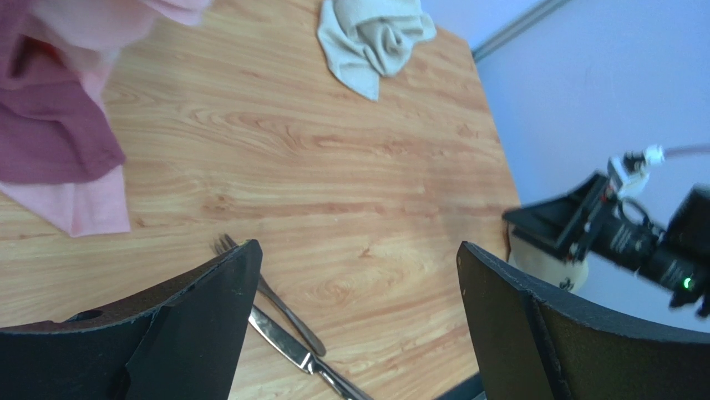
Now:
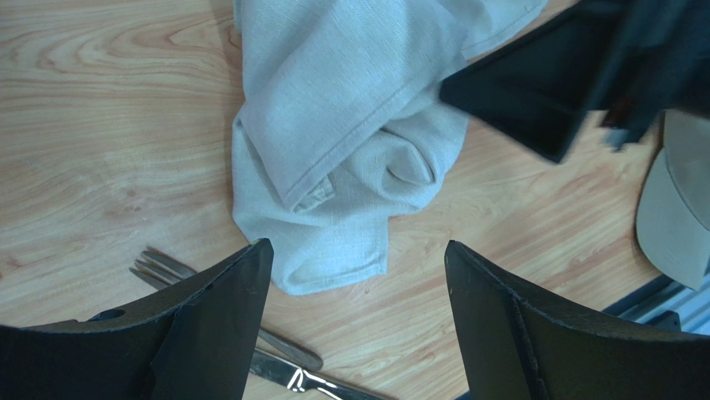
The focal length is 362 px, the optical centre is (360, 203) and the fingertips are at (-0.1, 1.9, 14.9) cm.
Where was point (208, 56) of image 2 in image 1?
[275, 137]
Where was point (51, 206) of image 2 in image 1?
[173, 193]
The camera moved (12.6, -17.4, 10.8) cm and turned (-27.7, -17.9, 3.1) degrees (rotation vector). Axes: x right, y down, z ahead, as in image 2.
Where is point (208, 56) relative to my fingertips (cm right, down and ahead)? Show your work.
In image 1: (275, 137)
Lens distortion: small
Without the rotation = (275, 137) rotated by (27.7, 17.9, -3.1) degrees = (376, -73)
Shift in x = 376 - 208 = 168 px
Pixels from centre = 376 - 360 = 16 px
Depth = (focal length × move right - pixels from centre × move ahead) / shift = (362 × 12.6 - 16 × 10.8) / 168 = (4561.2 - 172.8) / 168 = 4388.4 / 168 = 26.1 cm
Right of the camera ≈ -11.1 cm
Down from the camera ≈ -10.7 cm
From the fingertips = (right, down, depth) - fingertips = (-11.1, -10.7, 26.1) - (-0.1, 1.9, 14.9) = (-11.0, -12.6, 11.2) cm
Between the fingers? no
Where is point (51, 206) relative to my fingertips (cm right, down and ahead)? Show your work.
In image 1: (173, 193)
Lens distortion: small
Without the rotation = (173, 193) rotated by (27.7, 17.9, -3.1) degrees = (282, 19)
Shift in x = 282 - 51 = 231 px
Pixels from centre = 282 - 360 = -78 px
Depth = (focal length × move right - pixels from centre × move ahead) / shift = (362 × 12.6 - (-78) × 10.8) / 231 = (4561.2 - (-842.4)) / 231 = 5403.6 / 231 = 23.4 cm
Right of the camera ≈ -20.3 cm
Down from the camera ≈ 0.2 cm
From the fingertips = (right, down, depth) - fingertips = (-20.3, 0.2, 23.4) - (-0.1, 1.9, 14.9) = (-20.2, -1.7, 8.5) cm
Between the fingers? no
